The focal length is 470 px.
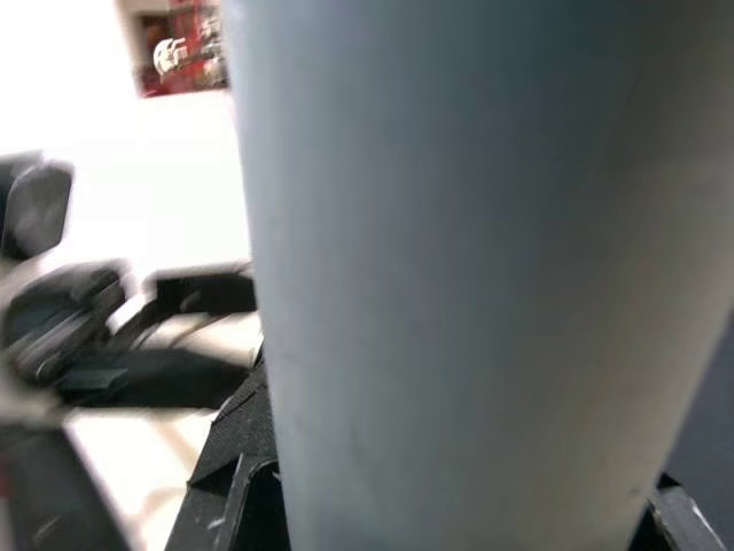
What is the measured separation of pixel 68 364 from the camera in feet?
0.575

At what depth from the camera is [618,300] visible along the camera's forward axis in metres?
0.044

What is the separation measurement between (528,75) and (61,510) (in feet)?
1.072

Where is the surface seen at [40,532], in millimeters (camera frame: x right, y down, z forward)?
(-177, 140, 249)

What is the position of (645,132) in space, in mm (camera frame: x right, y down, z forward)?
(23, -12, 38)

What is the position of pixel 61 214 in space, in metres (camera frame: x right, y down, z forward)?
(-0.132, -0.025, 0.197)

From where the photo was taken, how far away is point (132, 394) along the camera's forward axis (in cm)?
16.1

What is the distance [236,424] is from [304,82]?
0.051m

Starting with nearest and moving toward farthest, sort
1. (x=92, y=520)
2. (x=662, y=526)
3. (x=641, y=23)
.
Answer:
(x=641, y=23)
(x=662, y=526)
(x=92, y=520)

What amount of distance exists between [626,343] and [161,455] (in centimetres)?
31.0

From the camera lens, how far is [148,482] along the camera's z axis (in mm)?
276

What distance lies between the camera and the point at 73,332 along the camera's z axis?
0.178m

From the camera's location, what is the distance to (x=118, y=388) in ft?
0.535

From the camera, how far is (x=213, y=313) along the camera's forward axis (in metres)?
0.215

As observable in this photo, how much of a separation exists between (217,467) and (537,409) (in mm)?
43

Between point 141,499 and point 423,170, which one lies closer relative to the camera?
point 423,170

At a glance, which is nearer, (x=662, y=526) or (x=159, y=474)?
(x=662, y=526)

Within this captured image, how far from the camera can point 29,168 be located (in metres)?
0.185

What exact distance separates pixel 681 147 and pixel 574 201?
1.0 cm

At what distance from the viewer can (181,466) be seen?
286mm

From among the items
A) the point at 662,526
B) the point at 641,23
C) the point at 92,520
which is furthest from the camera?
the point at 92,520

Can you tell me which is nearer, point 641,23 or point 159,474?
point 641,23
